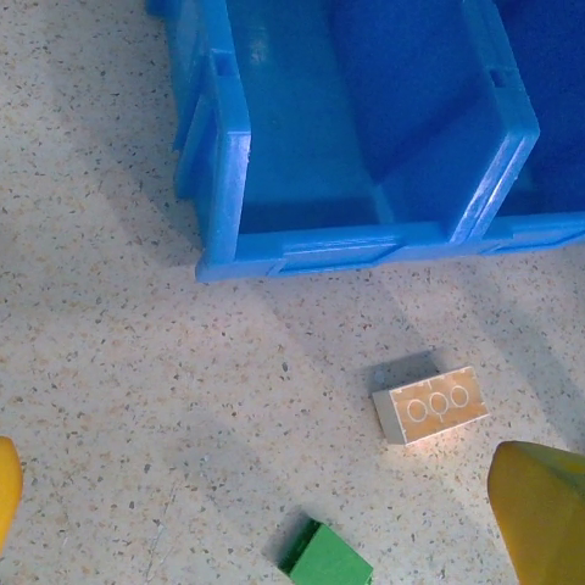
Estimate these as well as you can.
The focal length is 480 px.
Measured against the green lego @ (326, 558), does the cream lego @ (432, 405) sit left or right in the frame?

right

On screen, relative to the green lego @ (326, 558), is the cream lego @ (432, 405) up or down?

up

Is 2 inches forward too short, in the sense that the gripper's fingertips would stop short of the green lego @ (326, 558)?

yes

